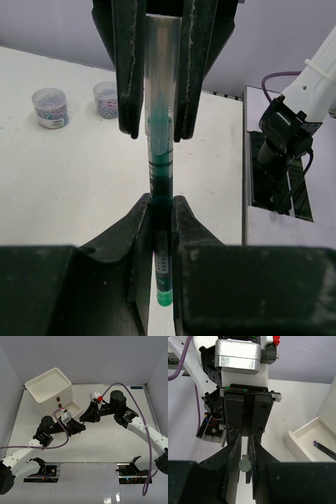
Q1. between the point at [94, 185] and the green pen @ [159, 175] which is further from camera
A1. the point at [94, 185]

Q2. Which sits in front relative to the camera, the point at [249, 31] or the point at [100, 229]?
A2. the point at [100, 229]

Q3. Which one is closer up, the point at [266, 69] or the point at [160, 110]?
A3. the point at [160, 110]

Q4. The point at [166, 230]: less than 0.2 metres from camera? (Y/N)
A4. Y

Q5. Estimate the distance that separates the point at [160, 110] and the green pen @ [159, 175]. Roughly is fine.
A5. 0.03 metres

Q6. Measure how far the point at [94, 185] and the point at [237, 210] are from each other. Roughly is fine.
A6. 0.24 metres

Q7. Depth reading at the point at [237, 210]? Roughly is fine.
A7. 0.47 metres

